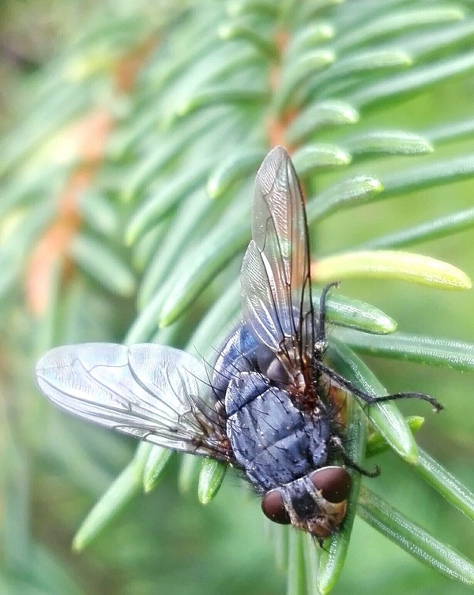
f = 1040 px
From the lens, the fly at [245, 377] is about 4.2 cm away.
